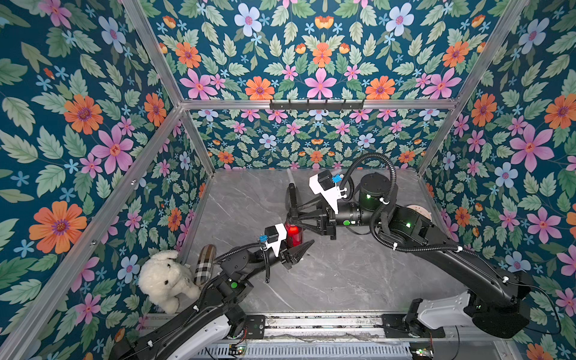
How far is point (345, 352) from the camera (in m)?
0.706
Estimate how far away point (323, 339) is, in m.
0.734
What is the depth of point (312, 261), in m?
0.909
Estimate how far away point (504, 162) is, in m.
0.756
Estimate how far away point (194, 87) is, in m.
0.908
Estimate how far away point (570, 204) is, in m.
0.570
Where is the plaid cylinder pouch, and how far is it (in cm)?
(202, 274), 83.5 cm
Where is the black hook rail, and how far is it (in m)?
(289, 106), 0.930 m
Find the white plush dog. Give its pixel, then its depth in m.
(163, 279), 0.677 m
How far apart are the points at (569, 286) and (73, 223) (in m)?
1.273
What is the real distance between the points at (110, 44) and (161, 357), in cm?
83.1
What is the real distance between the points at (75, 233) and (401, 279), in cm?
102.9
